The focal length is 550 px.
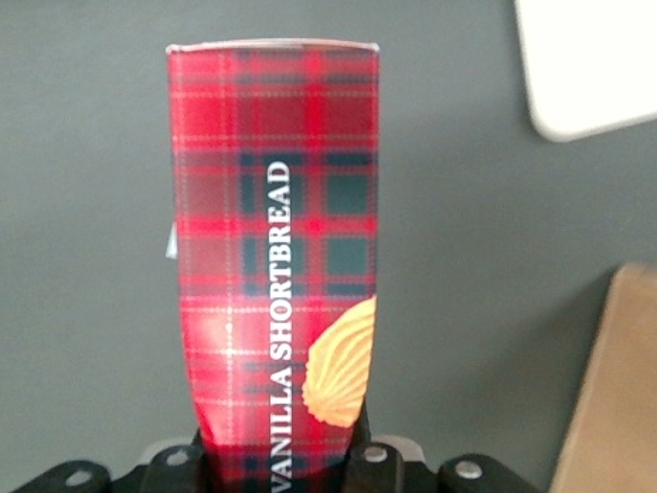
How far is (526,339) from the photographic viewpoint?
0.597m

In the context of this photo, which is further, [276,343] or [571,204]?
[571,204]

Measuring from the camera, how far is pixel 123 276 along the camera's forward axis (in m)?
0.542

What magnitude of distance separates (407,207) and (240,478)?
17.54 inches

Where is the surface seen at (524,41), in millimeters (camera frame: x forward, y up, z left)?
(496, 187, -179)

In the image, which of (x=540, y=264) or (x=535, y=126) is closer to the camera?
(x=535, y=126)

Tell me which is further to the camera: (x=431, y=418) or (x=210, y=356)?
(x=431, y=418)

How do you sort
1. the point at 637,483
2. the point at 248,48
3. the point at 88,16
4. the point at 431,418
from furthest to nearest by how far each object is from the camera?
the point at 431,418, the point at 637,483, the point at 88,16, the point at 248,48

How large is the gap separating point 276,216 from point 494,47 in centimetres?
46.1

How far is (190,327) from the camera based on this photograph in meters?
0.108

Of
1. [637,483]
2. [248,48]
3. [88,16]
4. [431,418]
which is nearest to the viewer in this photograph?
[248,48]

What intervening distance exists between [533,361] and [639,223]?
0.183m

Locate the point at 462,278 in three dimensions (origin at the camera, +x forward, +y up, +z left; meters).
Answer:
(0.569, -0.033, -0.138)

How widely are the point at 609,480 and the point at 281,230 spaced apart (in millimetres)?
586

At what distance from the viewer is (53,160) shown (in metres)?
0.502

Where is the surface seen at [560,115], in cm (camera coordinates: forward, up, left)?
(51.9, 12.5, -22.0)

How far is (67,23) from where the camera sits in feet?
1.529

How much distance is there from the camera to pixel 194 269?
4.17 inches

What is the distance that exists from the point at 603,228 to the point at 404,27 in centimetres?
28.9

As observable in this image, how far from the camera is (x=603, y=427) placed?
1.867ft

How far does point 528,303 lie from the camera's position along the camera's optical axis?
1.916 feet

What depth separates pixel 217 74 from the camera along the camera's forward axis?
99 mm

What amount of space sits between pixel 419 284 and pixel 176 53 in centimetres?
49.0
